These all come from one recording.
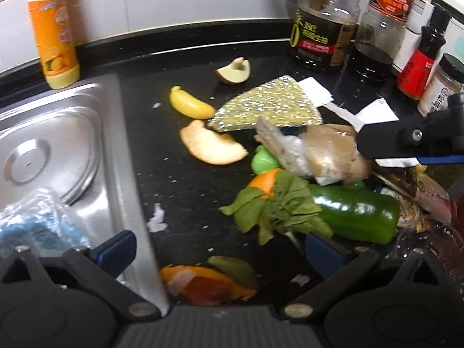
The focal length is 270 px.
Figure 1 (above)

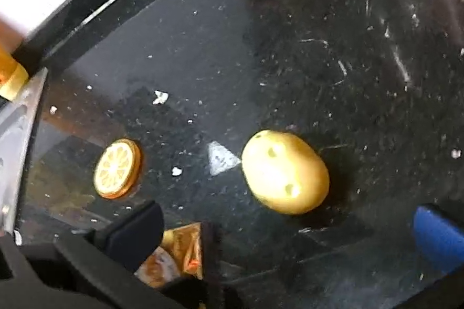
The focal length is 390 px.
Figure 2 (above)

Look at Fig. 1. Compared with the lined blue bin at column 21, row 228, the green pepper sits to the right in the photo.
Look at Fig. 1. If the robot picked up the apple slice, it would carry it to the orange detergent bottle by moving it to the left in the frame.
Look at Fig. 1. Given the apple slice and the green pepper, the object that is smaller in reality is the apple slice.
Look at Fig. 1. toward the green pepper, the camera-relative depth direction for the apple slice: closer
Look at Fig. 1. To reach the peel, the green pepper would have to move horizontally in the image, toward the left.
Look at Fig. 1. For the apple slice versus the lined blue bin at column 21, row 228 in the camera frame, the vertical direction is up.
